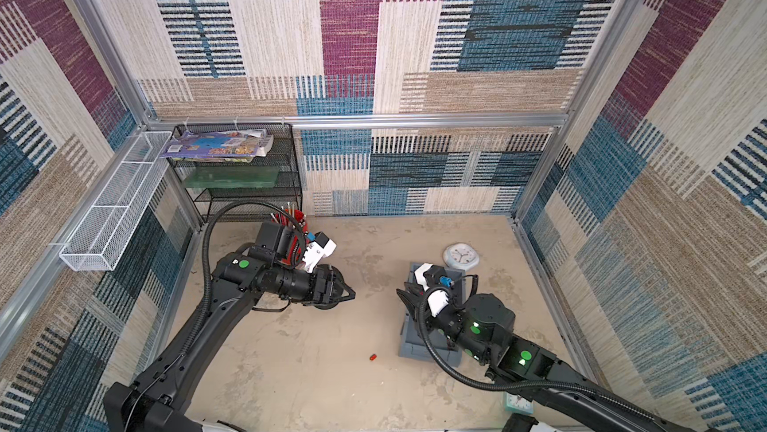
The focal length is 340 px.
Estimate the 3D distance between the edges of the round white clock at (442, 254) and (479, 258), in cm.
11.6
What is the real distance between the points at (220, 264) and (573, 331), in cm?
101.1
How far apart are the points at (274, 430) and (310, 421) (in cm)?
8.7
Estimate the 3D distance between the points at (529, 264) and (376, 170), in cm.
60.1
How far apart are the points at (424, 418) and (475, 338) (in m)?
0.379
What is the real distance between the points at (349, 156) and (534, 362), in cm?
78.5
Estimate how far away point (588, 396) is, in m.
0.473
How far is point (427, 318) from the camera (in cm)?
60.4
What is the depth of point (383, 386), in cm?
86.0
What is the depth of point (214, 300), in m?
0.491
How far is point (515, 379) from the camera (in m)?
0.517
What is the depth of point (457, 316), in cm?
60.0
